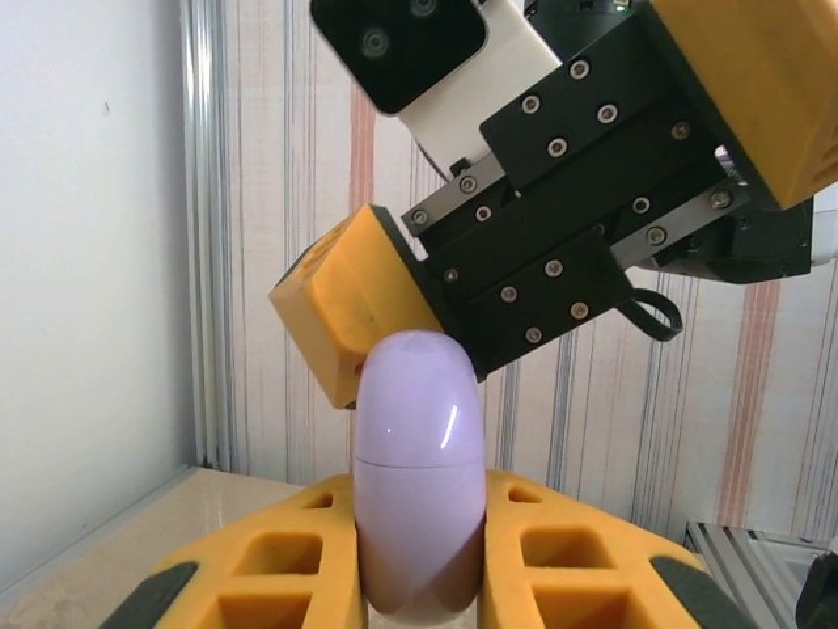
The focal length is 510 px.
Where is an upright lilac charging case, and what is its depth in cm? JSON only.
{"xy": [419, 485], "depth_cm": 6.9}
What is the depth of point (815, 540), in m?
0.649
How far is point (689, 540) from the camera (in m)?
0.659
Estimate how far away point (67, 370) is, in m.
0.651
